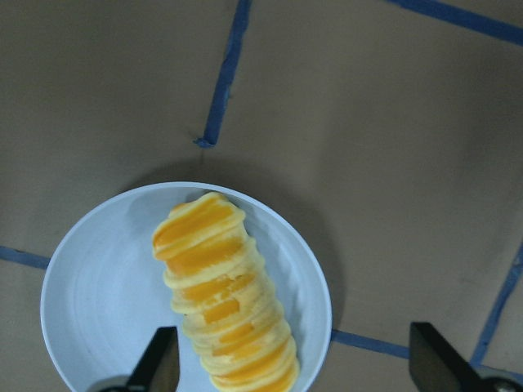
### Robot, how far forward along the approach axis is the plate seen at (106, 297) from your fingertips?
4.7 inches

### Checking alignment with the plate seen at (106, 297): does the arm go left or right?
left

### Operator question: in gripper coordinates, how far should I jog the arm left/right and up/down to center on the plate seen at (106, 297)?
5.1 inches left, then 1.2 inches down

